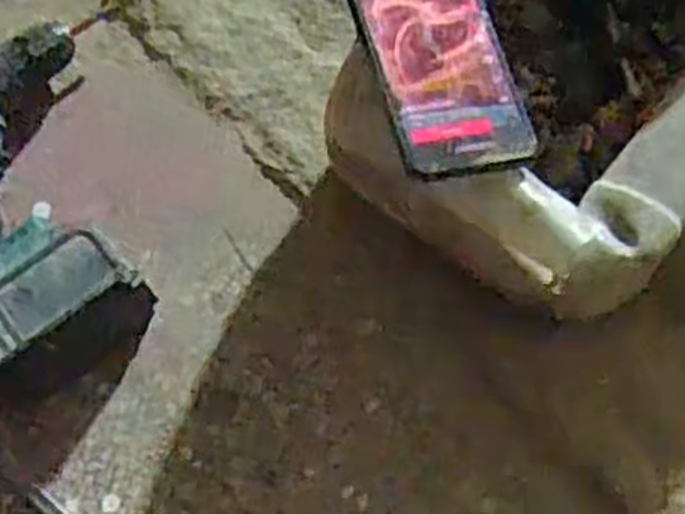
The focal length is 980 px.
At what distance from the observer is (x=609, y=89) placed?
0.675 m

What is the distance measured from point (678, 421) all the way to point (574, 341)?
0.086m

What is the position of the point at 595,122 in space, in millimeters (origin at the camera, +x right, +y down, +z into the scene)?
(175, -93, 670)

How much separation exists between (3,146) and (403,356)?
31.5 centimetres

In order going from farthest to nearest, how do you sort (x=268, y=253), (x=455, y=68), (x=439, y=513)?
1. (x=268, y=253)
2. (x=439, y=513)
3. (x=455, y=68)

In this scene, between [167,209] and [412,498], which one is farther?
[167,209]

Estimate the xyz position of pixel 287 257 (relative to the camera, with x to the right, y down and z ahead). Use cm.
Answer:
(-3.8, 0.1, 68.5)

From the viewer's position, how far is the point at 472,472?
0.626 m

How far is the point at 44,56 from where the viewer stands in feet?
2.379

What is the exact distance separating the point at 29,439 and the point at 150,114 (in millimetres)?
247

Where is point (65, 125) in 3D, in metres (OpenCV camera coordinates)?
(-0.201, -0.095, 0.736)

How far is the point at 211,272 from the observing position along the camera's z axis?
68.7cm

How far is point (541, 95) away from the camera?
0.683 m

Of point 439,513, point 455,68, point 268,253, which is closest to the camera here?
point 455,68

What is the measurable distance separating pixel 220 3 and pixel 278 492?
0.370 meters

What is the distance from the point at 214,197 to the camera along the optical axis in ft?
2.333

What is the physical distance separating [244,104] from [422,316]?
0.691ft

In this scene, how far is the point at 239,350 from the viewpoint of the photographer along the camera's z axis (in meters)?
0.667

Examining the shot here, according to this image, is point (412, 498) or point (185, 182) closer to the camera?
point (412, 498)

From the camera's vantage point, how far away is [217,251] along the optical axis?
694mm

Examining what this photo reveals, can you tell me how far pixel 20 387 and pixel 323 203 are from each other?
0.239m

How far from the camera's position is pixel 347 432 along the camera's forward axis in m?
0.639
